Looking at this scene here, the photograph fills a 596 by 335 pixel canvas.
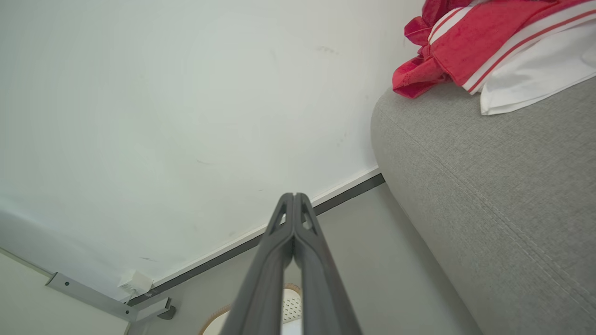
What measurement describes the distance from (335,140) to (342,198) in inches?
8.11

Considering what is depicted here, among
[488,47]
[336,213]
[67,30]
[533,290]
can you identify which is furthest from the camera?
[336,213]

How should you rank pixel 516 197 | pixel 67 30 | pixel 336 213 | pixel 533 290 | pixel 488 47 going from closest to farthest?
pixel 533 290
pixel 516 197
pixel 488 47
pixel 67 30
pixel 336 213

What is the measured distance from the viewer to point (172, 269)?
895mm

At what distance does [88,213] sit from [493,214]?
3.235 feet

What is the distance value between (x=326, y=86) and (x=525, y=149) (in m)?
0.426

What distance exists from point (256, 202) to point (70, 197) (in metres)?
0.563

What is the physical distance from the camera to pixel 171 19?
0.442 metres

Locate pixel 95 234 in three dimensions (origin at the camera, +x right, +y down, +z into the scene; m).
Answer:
(-0.692, 0.170, 0.759)

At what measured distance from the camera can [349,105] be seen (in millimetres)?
572

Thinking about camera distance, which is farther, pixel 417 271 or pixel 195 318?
pixel 195 318

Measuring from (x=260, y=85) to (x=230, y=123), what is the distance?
12.3 centimetres

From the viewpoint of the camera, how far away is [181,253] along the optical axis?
844 mm

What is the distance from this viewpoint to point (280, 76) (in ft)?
1.708

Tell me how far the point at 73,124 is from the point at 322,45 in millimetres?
632

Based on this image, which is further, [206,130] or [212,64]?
[206,130]

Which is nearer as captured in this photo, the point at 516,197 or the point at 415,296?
the point at 516,197

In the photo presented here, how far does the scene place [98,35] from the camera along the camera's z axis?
444mm

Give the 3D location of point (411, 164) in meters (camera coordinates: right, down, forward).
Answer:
(0.156, -0.028, 0.307)

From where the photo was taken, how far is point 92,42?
1.472 ft

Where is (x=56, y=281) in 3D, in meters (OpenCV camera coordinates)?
(-0.739, 0.295, 0.657)

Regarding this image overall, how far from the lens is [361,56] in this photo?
0.508 m

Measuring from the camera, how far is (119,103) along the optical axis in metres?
0.525
